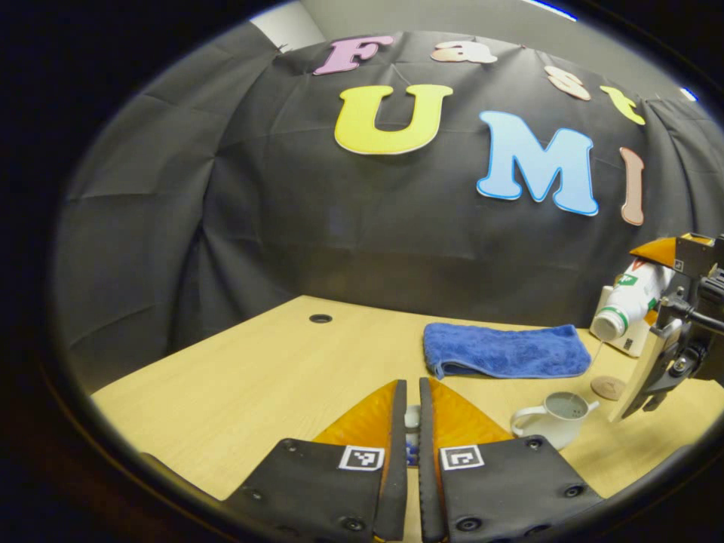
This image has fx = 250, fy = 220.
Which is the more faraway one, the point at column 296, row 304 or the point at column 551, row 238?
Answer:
point at column 296, row 304
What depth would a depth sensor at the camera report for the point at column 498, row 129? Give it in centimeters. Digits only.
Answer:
52.6
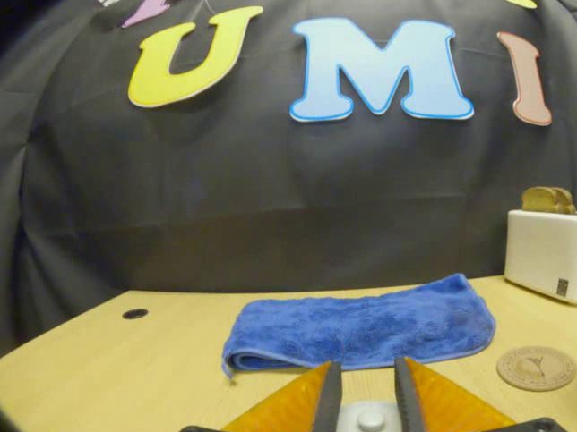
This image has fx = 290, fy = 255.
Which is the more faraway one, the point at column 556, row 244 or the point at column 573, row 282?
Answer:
point at column 556, row 244
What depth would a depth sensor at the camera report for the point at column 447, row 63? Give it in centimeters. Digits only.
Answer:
52.0
